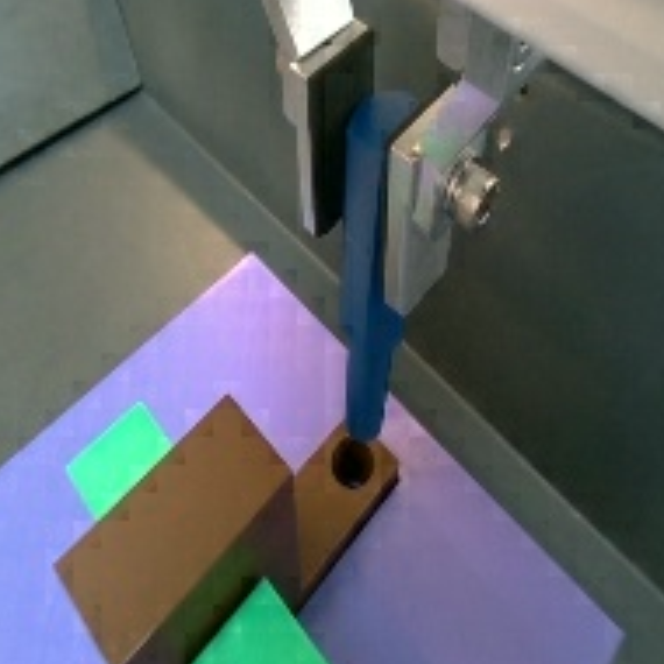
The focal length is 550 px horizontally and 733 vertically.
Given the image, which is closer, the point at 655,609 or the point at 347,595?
the point at 347,595

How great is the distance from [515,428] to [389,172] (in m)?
0.222

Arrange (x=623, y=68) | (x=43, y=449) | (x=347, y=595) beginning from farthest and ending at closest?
(x=43, y=449), (x=347, y=595), (x=623, y=68)

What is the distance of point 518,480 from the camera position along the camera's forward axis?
1.001 feet

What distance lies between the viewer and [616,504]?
0.280 m

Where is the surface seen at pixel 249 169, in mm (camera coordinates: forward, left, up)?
(411, 61, 91)

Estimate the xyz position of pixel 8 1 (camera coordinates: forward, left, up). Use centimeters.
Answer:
(43.6, 25.4, 19.5)

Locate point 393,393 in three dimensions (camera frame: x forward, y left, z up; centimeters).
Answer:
(33.2, -3.8, -2.8)

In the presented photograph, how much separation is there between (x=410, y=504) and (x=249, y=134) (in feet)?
0.813

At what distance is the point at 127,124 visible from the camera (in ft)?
1.512

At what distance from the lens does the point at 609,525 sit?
28.5cm

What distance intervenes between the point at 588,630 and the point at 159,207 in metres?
0.345

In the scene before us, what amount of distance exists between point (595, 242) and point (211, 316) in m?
0.194

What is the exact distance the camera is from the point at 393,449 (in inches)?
9.96

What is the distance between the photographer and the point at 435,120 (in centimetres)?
11.4

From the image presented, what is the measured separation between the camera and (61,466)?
247 mm

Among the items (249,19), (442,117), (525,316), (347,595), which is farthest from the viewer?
(249,19)

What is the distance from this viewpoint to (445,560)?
0.227m

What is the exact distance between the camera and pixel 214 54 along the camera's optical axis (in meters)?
0.401

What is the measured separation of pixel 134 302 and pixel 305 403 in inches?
6.34

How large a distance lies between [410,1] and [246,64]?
14.4 cm

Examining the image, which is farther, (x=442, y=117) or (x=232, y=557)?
(x=232, y=557)

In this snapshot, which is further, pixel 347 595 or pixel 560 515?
pixel 560 515
